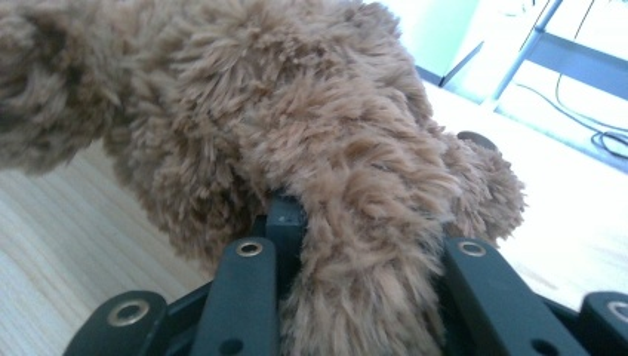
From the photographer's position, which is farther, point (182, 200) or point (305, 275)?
point (182, 200)

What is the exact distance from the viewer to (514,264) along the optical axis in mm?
254

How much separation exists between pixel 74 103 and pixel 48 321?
14.9 centimetres

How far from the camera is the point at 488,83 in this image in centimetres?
180.8

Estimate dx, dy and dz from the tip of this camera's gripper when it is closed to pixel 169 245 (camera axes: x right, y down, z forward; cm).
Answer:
(-10.7, 4.0, 10.7)

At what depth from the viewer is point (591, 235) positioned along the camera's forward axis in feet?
0.95

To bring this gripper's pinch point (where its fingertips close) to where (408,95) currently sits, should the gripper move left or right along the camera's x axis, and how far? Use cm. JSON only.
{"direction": "right", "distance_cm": 2.1}

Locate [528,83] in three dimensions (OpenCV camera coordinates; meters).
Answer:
(1.239, -0.541, 1.845)

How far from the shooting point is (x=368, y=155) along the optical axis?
0.08 meters

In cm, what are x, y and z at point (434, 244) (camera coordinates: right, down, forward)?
(2.7, 1.5, 7.3)

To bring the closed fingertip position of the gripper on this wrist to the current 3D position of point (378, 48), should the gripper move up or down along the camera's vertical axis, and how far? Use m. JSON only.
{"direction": "up", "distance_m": 0.046}

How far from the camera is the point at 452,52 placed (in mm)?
1630

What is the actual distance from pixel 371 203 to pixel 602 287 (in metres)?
0.29

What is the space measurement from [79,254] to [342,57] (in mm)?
213

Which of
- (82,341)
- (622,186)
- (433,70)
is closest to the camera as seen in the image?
(82,341)

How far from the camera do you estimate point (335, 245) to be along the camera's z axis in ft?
0.24

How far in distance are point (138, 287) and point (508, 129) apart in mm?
420

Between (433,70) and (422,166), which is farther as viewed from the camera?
(433,70)

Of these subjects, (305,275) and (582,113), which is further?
(582,113)

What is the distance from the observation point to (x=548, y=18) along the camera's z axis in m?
1.39

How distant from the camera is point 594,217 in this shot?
1.011 feet

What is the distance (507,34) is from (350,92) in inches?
112.15

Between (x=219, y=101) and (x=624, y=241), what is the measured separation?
378 millimetres

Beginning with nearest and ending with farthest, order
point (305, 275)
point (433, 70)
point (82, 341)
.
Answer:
point (82, 341) < point (305, 275) < point (433, 70)

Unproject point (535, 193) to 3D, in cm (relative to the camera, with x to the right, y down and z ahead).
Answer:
(22.1, 1.6, 31.8)

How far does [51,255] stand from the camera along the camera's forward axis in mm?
203

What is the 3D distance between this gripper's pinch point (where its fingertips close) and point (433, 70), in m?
1.82
